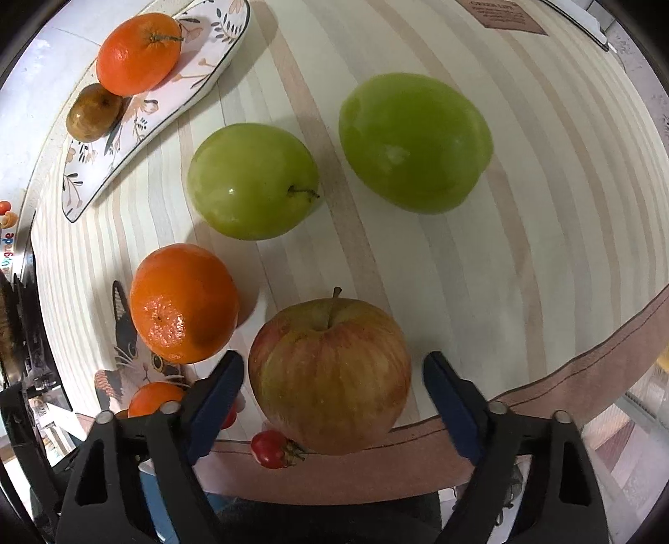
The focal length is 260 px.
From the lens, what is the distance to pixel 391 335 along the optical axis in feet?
0.291

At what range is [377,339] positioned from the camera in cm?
8.3

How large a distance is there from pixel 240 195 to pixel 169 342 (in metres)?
0.076

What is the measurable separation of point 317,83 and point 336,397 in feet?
0.520

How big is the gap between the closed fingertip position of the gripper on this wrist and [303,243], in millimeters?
59

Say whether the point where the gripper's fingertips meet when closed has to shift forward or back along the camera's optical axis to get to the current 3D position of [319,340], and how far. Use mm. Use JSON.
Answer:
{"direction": "back", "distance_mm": 48}

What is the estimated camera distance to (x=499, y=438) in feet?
0.172

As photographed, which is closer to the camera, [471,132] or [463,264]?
[471,132]

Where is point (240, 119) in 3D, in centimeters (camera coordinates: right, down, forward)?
(-5.7, -10.3, 13.1)

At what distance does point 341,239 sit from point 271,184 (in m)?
0.049

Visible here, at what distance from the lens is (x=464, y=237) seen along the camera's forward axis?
113 millimetres

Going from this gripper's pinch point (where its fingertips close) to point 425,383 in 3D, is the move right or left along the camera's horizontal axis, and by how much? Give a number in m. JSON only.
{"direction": "right", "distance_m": 0.041}

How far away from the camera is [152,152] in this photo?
14.8cm

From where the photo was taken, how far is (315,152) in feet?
0.407

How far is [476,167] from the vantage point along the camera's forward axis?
7.3cm

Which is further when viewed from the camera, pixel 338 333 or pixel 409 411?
pixel 409 411

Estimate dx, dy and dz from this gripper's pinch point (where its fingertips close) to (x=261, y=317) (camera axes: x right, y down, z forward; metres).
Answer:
(-0.041, -0.018, 0.012)

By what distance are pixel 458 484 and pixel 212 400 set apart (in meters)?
0.175

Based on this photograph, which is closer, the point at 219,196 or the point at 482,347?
the point at 219,196

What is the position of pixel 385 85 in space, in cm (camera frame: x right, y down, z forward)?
(2.0, -7.4, 7.4)

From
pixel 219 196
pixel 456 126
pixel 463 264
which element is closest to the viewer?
pixel 456 126

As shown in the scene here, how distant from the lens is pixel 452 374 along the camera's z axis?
0.088m

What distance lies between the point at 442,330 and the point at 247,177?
0.368ft

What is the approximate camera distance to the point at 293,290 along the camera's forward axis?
0.443ft

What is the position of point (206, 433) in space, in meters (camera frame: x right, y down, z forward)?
(-0.042, 0.050, 0.069)

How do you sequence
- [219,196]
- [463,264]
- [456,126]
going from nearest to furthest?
1. [456,126]
2. [219,196]
3. [463,264]

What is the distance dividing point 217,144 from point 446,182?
89 millimetres
